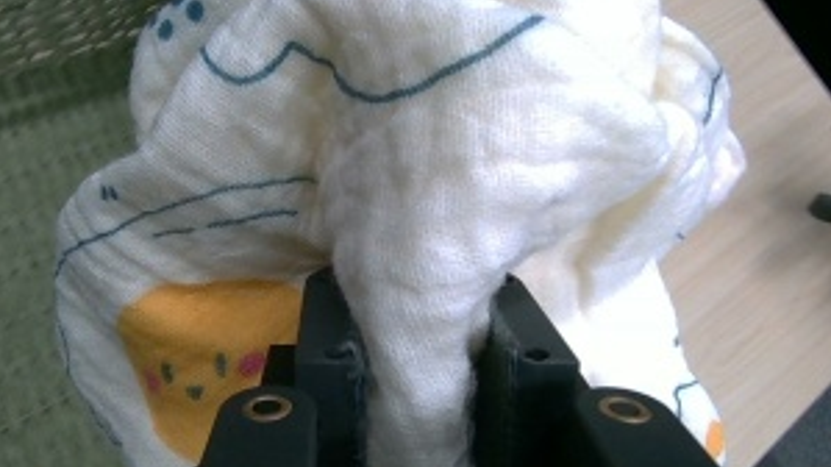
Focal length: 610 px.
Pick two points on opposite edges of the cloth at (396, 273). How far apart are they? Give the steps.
Real span ~ 11.7 cm
Edge pixels: (56, 273), (657, 273)
Span in the image = 657 - 56 = 601 px
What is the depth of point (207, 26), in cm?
10.8
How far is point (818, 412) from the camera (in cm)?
120.3
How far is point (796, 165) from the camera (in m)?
0.535
